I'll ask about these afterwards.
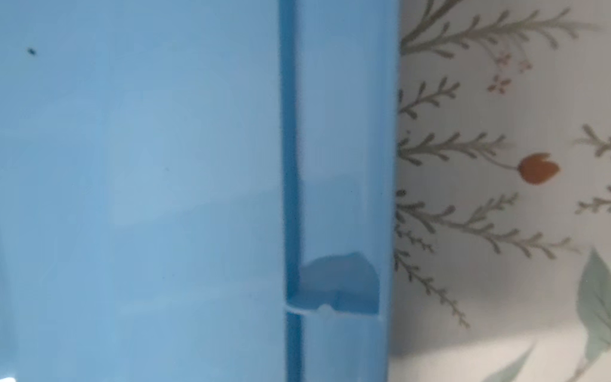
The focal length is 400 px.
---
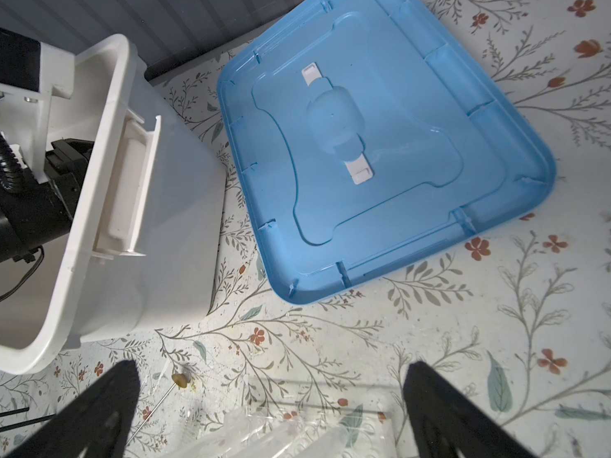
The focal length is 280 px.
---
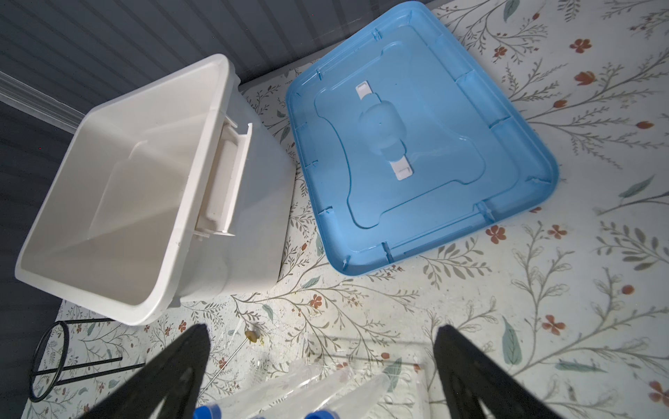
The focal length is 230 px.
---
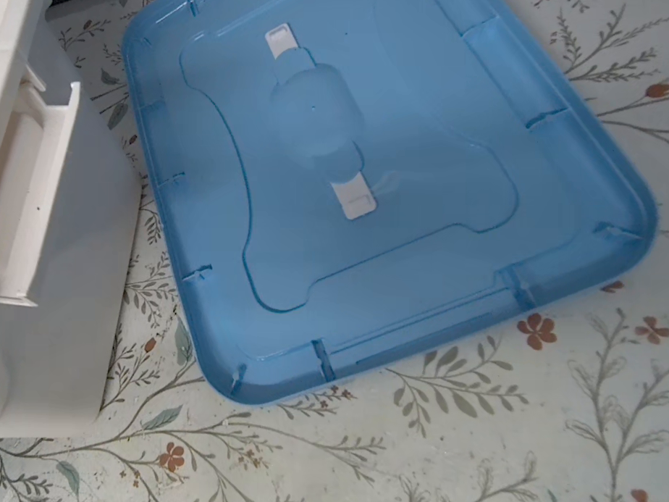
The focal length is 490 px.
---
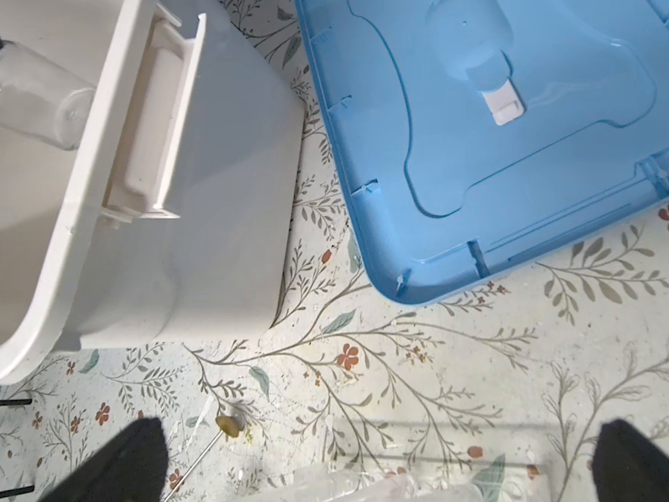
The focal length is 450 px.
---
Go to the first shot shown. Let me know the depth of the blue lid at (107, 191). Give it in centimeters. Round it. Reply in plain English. The z-distance from the camera to the blue lid at (107, 191) is 11 centimetres.
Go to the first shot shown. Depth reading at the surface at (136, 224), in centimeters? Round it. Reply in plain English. The image puts the surface at (136, 224) at a depth of 11 centimetres.
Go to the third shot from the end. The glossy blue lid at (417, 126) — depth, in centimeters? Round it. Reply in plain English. The depth of the glossy blue lid at (417, 126) is 30 centimetres.
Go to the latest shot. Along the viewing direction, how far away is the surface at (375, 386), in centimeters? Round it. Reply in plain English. Looking through the camera, the surface at (375, 386) is about 29 centimetres away.
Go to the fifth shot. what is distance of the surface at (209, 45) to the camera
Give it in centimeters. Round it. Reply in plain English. The surface at (209, 45) appears at a camera distance of 22 centimetres.
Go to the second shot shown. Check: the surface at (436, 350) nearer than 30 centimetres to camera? Yep
